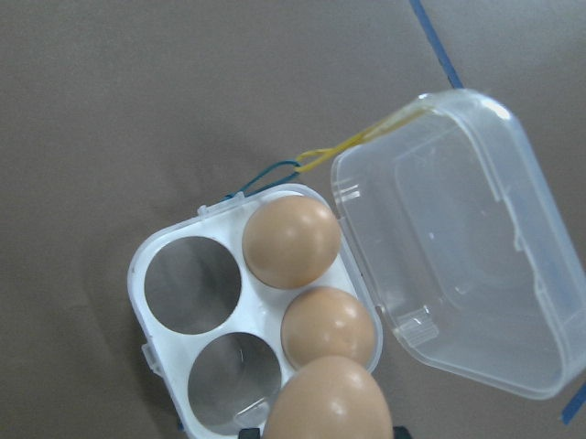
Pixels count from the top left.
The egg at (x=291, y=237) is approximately 47 mm in width.
